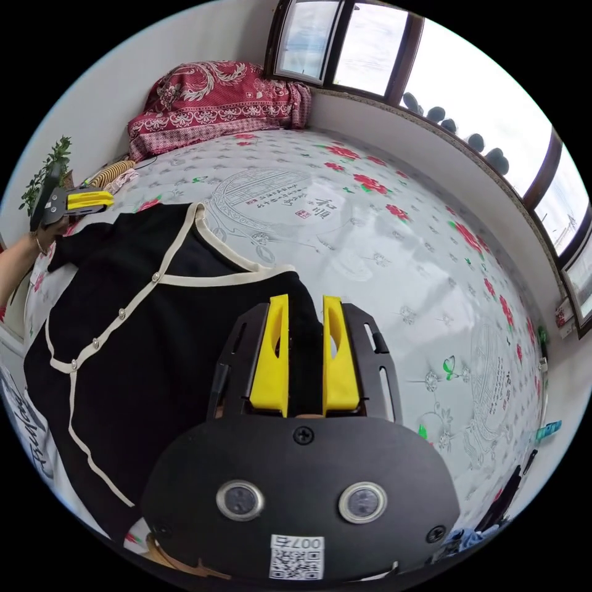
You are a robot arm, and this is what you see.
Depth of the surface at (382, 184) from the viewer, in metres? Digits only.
0.486
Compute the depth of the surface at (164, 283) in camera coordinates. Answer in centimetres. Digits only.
19.5
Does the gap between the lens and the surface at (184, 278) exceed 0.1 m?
Yes
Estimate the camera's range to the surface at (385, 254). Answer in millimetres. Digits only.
295
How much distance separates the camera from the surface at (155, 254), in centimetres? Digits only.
21.0
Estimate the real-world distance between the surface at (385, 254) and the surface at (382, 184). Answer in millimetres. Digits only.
402
